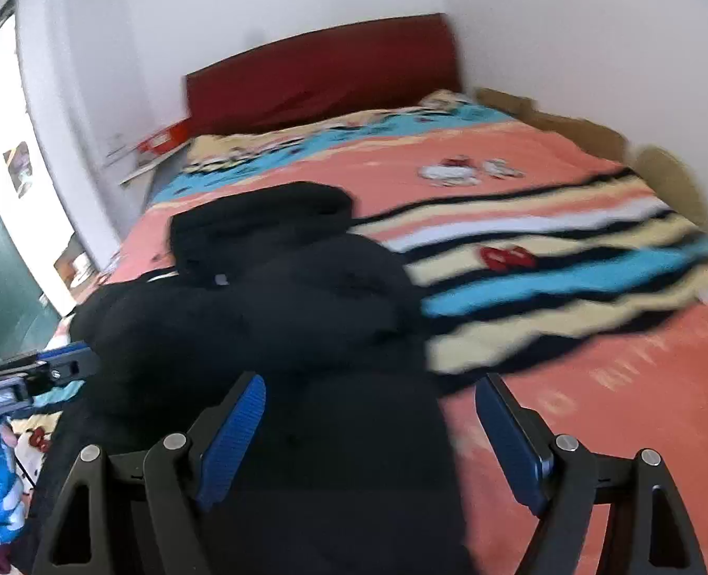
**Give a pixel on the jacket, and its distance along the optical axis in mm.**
(269,310), 283 mm

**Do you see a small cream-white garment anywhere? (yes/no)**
No

